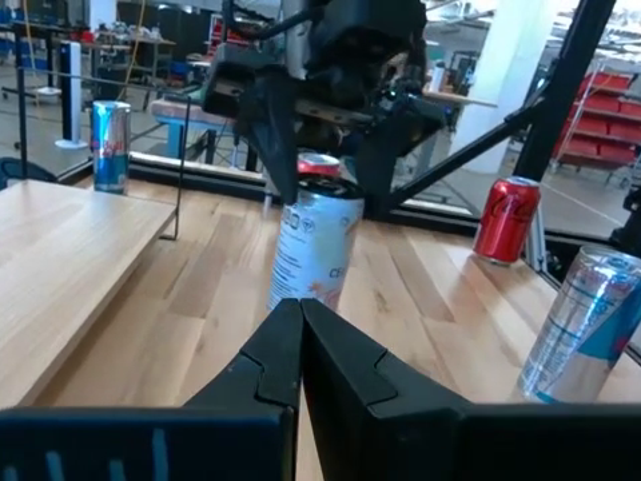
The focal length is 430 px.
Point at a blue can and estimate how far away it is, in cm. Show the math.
Location: (112, 112)
Endpoints: (91, 146), (128, 148)
Size in pixels = sqrt((128 - 91)^2 + (148 - 146)^2) = 37 px
Physical size ≈ 5.4 cm
Depth = focal length * physical size / size in pixels = 430 * 5.4 / 37 = 62.8 cm
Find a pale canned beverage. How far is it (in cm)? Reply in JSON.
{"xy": [610, 286], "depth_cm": 30.4}
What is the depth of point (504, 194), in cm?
62.0
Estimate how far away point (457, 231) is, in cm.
76.3
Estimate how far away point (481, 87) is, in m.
3.914
